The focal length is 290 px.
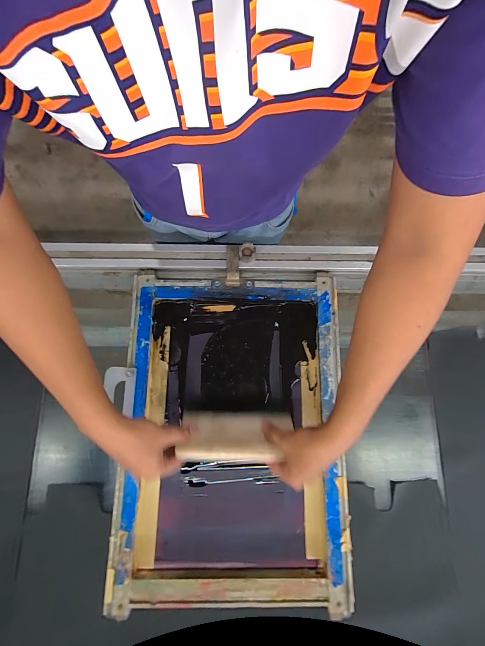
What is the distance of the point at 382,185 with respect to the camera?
143.0 centimetres

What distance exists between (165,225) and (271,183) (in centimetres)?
30.5

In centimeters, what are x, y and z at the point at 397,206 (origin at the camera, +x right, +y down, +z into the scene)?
(14.1, -10.6, 26.3)

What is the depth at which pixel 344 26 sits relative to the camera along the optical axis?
166 mm

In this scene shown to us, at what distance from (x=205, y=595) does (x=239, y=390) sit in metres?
0.322

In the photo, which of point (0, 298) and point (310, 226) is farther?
point (310, 226)

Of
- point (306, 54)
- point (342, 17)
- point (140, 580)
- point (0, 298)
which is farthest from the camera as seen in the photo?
point (140, 580)

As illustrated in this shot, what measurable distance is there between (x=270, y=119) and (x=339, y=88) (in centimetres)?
5.5

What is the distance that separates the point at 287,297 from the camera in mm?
568

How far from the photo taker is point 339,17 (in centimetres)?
16.3

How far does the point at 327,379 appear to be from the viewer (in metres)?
0.532

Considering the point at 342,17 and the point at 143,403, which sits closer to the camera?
the point at 342,17

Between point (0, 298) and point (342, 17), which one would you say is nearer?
point (342, 17)

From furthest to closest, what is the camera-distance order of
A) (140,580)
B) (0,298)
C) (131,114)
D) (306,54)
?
(140,580) → (0,298) → (131,114) → (306,54)

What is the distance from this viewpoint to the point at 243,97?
0.213 meters

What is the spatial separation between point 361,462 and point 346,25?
582mm

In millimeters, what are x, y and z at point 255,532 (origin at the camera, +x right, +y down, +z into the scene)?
(23, 364, 499)

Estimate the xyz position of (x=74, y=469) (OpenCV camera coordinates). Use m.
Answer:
(-0.321, 0.279, 0.549)

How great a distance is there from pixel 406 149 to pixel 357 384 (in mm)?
226

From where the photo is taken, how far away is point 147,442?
355mm

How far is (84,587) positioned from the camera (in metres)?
0.482

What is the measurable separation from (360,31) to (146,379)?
51.8 cm

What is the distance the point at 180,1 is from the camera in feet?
0.560
